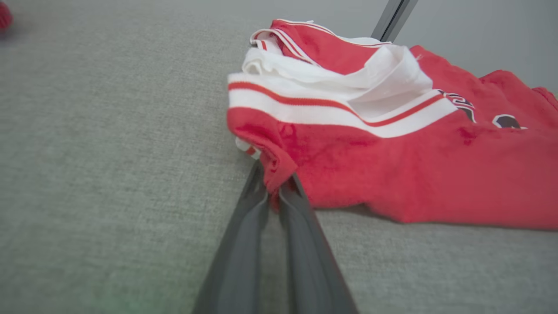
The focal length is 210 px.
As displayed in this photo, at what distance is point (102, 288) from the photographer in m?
0.07

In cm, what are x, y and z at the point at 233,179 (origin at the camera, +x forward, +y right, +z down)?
(10.1, -2.1, 1.3)

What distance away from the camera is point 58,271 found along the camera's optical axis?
0.222 feet

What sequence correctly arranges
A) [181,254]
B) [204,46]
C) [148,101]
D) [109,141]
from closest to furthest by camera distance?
[181,254]
[109,141]
[148,101]
[204,46]

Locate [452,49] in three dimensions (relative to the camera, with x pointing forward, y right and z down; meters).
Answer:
(0.562, 0.475, -0.278)

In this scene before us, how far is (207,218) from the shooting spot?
3.47 inches

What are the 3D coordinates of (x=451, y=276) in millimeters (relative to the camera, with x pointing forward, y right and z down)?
(92, 78, 56)

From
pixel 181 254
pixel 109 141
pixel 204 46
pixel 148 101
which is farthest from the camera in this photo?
pixel 204 46

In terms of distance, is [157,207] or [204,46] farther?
[204,46]

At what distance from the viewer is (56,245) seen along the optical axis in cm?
7.2

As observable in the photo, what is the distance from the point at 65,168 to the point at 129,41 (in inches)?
4.90

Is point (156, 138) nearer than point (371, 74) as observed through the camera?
Yes

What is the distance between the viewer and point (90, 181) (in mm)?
88

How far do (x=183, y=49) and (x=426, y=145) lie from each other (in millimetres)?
189

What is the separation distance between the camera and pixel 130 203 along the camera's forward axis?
8.6 centimetres

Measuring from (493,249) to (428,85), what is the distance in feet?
0.33

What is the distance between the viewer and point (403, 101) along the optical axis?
13.6 cm

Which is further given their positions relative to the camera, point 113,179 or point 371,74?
point 371,74

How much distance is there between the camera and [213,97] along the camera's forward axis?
0.445 feet

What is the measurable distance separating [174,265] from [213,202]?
27mm

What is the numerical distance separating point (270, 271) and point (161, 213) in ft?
0.16

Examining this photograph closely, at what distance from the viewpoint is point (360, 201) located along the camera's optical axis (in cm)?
9.9
